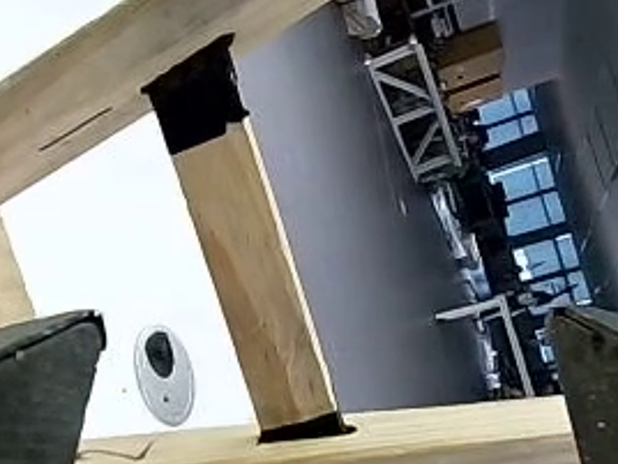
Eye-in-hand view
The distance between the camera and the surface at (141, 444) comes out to 16.3 cm.
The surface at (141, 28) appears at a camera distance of 14.7 cm.
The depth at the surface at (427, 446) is 13.2 cm.
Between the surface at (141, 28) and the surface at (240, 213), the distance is 4.3 cm.
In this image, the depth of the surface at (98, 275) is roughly 32.7 cm.
